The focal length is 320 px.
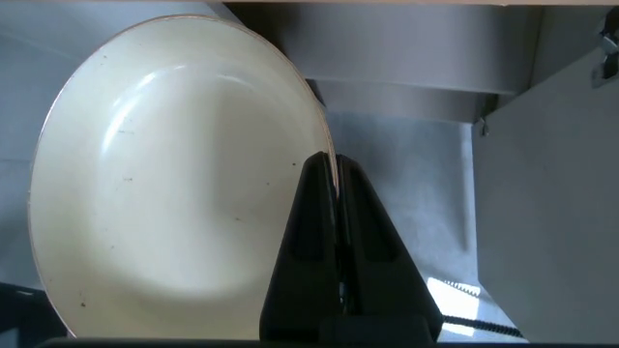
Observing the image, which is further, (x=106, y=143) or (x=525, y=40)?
(x=525, y=40)

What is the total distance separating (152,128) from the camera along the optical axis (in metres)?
0.175

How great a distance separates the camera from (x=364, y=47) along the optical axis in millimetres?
582

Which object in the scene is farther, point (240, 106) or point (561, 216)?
point (561, 216)

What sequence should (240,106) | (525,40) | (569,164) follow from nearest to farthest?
1. (240,106)
2. (569,164)
3. (525,40)

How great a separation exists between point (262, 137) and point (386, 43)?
491 millimetres

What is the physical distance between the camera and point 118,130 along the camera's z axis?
17.7 centimetres

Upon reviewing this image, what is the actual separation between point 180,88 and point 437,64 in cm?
50.0

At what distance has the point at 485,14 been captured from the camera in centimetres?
53.2

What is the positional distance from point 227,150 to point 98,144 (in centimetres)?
7.5

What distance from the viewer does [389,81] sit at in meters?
0.573

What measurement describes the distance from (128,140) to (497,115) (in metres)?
0.539

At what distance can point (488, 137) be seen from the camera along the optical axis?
0.561 m

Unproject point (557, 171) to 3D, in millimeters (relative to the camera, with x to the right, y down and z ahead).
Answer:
(289, -3, 372)

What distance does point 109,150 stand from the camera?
17.8 centimetres

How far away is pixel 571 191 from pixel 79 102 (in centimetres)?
44.8

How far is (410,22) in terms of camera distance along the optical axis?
562mm

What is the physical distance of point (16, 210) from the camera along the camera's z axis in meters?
0.558

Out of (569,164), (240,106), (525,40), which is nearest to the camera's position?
(240,106)

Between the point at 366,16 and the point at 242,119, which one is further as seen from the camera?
the point at 366,16

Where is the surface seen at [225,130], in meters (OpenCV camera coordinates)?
(-0.044, -0.023, 0.168)

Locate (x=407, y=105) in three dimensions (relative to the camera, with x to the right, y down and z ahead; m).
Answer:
(0.177, -0.124, 0.576)

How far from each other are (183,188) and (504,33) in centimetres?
57.6
